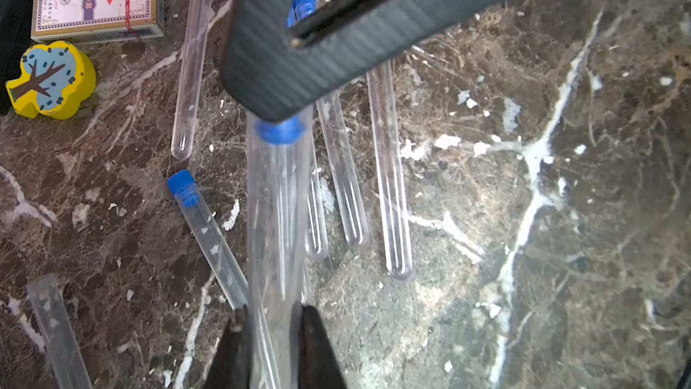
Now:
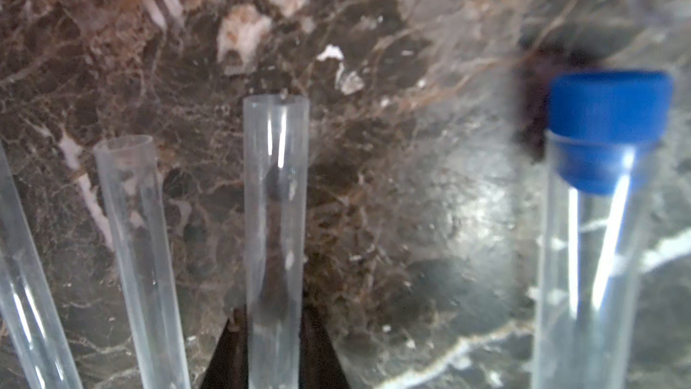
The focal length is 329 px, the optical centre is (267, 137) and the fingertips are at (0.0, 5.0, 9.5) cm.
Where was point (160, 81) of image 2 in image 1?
[53, 248]
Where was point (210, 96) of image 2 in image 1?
[74, 243]
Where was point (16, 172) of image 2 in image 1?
out of view
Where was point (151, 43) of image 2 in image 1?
[46, 234]
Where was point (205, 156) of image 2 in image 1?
[78, 270]
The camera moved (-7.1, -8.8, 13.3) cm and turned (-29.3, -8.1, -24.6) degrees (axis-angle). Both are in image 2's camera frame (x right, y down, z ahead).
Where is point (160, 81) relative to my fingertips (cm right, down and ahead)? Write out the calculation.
Match in image 1: (53, 248)
Lens distortion: small, but non-square pixels can throw off triangulation
Depth by eye ~ 9.1 cm
Right of the camera ~ -2.9 cm
Down from the camera ~ -1.4 cm
Offset = (right, down, depth) - fingertips = (-2.9, -1.4, 9.1) - (0.0, 5.0, 9.5) = (-2.9, -6.4, -0.4) cm
Would closing now pinch that exact spot? no
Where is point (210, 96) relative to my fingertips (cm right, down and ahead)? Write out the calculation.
Match in image 1: (74, 243)
Lens distortion: small, but non-square pixels can throw off triangulation
Depth by eye ~ 8.8 cm
Right of the camera = (x - centre x) * depth / focal length = (210 - 267) * 8.8 / 329 = -1.5 cm
Down from the camera = (y - centre y) * depth / focal length = (96 - 137) * 8.8 / 329 = -1.1 cm
Offset = (right, down, depth) - fingertips = (-1.5, -1.1, 8.8) - (0.0, 5.0, 9.5) = (-1.5, -6.1, -0.7) cm
Would closing now pinch that exact spot? no
